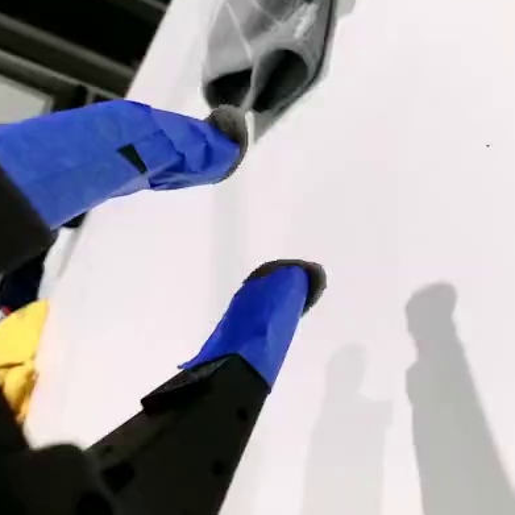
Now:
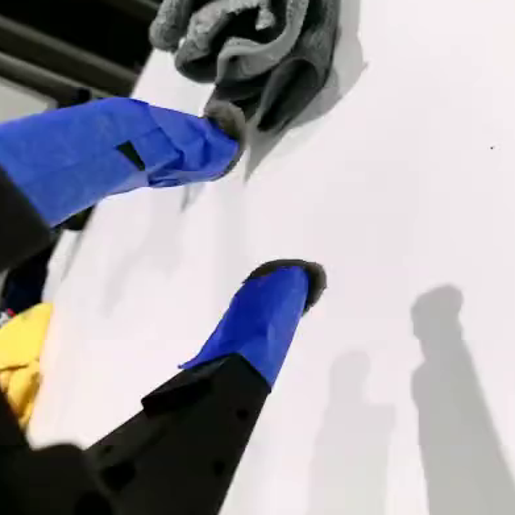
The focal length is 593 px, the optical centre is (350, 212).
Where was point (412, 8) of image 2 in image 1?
[407, 2]
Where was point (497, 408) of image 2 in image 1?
[491, 406]
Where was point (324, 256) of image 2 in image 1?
[320, 253]
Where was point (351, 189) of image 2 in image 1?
[346, 185]
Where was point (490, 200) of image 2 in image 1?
[485, 196]
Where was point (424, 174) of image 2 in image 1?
[419, 170]
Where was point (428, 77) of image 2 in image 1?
[423, 71]
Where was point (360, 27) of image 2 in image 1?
[355, 21]
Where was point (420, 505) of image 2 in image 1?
[415, 503]
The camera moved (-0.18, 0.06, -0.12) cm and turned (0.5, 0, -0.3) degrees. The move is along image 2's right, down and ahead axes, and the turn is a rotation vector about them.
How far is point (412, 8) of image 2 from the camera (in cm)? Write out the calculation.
Same point in image 1: (407, 2)
Lens distortion: small
Without the rotation = (407, 2) rotated by (-0.5, 0, 0.3) degrees = (408, 8)
Parallax in x = 408 - 412 = -4 px, too small to triangulate
Depth by eye ≈ 23.3 cm
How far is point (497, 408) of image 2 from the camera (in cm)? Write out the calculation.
Same point in image 1: (491, 406)
Lens distortion: small
Without the rotation = (491, 406) rotated by (-0.5, 0, 0.3) degrees = (490, 412)
Parallax in x = 490 - 497 = -7 px, too small to triangulate
Depth by eye ≈ 13.9 cm
